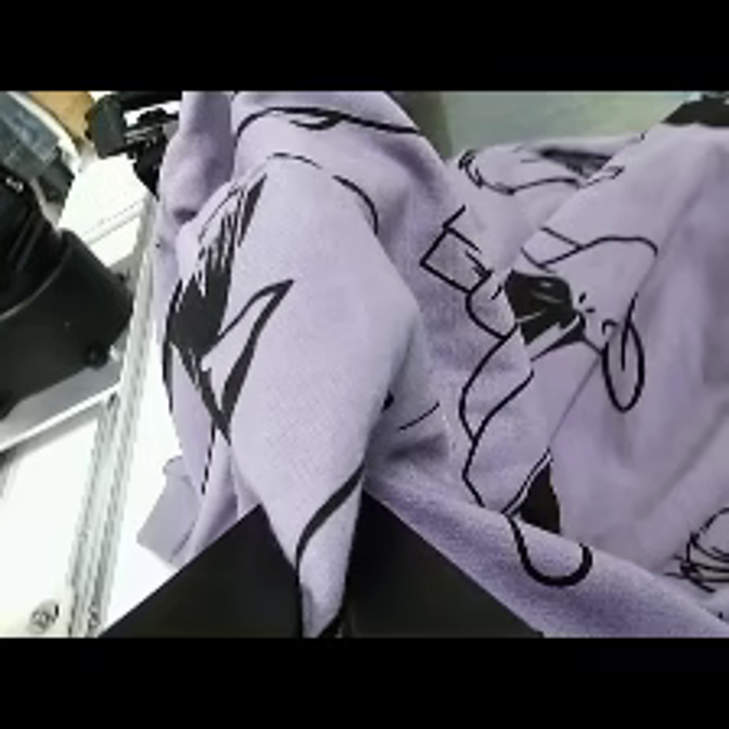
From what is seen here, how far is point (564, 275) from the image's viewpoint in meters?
0.341

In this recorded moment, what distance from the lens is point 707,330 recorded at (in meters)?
0.329

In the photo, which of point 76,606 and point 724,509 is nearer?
point 724,509

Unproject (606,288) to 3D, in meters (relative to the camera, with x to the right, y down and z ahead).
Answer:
(0.130, -0.052, 0.333)

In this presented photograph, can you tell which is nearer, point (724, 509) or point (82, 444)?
point (724, 509)

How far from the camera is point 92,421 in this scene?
1.887ft

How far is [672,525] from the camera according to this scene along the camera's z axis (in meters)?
0.276

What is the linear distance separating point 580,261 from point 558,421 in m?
0.077

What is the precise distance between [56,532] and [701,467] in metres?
0.400

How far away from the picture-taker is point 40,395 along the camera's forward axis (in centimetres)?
61.3

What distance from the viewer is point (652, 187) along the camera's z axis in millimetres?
351

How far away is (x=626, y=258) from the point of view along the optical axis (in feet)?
1.108

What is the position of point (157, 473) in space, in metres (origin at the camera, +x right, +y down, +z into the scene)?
(-0.105, 0.046, 0.495)

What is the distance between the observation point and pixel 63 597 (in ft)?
1.500

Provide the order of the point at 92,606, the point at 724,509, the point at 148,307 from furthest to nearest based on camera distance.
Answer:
the point at 148,307, the point at 92,606, the point at 724,509

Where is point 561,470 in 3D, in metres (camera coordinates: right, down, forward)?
(0.104, 0.028, 0.318)

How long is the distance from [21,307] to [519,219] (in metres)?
0.355

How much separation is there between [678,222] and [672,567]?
0.548ft

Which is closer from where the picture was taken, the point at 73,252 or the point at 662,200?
the point at 662,200

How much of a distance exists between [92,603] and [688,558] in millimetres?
329

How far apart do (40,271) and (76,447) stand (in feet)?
0.436

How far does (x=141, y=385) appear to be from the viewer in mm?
581

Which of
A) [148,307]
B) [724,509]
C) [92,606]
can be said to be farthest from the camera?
[148,307]
